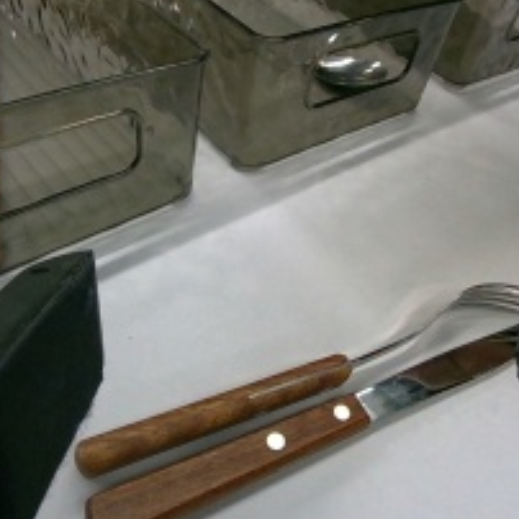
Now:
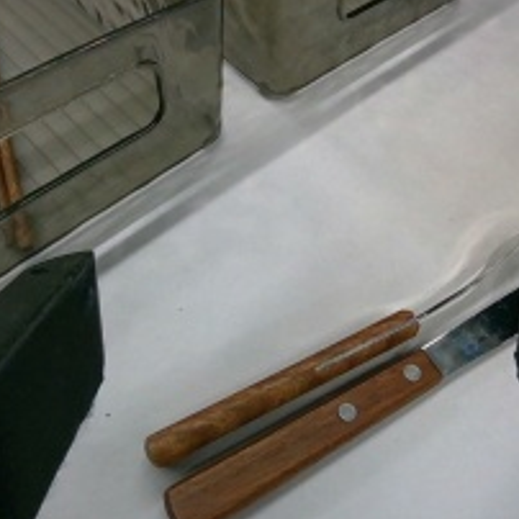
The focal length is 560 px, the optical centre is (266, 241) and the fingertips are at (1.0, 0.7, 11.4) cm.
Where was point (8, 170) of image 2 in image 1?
out of view
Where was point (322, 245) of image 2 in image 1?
[271, 296]
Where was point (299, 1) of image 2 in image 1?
[270, 86]
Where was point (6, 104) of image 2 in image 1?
out of view
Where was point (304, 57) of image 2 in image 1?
[273, 138]
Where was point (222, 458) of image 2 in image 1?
[150, 472]
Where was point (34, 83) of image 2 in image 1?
[27, 110]
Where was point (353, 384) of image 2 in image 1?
[286, 416]
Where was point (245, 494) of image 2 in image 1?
[167, 507]
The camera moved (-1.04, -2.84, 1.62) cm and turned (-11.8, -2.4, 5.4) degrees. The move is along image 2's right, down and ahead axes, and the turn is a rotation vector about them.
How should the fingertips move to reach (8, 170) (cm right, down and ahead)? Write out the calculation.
In image 1: out of view, so can't triangulate
Estimated depth ≈ 22.7 cm
Right of the camera = (x - centre x) · depth / focal length = (8 - 266) · 22.7 / 560 = -10.5 cm
Down from the camera = (y - centre y) · depth / focal length = (170 - 241) · 22.7 / 560 = -2.9 cm
Offset = (right, down, depth) - fingertips = (-10.5, -2.9, 22.7) - (1.0, 0.7, 11.4) = (-11.5, -3.6, 11.3) cm
Would the fingertips close on that exact spot? no
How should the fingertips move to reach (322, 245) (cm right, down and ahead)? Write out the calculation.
In image 1: (271, 296)
Lens distortion: small
With the camera's turn undone = (271, 296) rotated by (11.8, 2.4, -5.4) degrees = (294, 179)
Shift in y = 179 - 245 = -66 px
Pixels from centre = 179 - 241 = -62 px
Depth = (focal length · move down - pixels from centre · move ahead) / shift = (560 · (-2.84) - (-62) · 1.62) / (-66) = (-1590.4 - (-100.44)) / (-66) = -1489.96 / (-66) = 22.6 cm
Right of the camera = (x - centre x) · depth / focal length = (322 - 266) · 22.6 / 560 = 2.3 cm
Down from the camera = (y - centre y) · depth / focal length = (245 - 241) · 22.6 / 560 = 0.2 cm
Offset = (right, down, depth) - fingertips = (2.3, 0.2, 22.6) - (1.0, 0.7, 11.4) = (1.3, -0.5, 11.2) cm
Would the fingertips close on that exact spot? no
